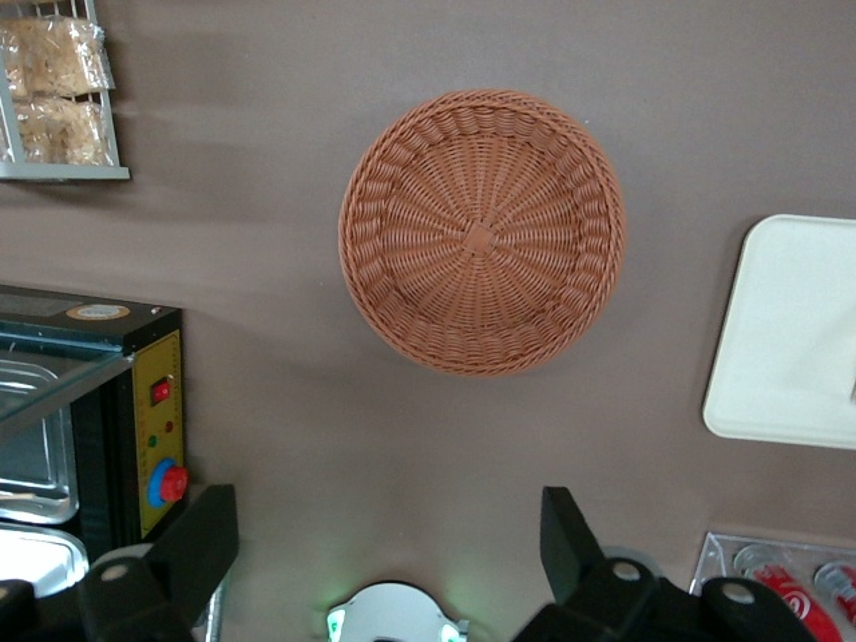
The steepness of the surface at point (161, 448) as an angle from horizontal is 87°.
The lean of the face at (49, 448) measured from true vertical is 86°.
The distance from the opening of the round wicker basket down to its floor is 1.8 inches.
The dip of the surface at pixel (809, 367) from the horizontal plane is 0°.
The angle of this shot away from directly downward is 16°.
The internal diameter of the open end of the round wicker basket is 10.8 inches.
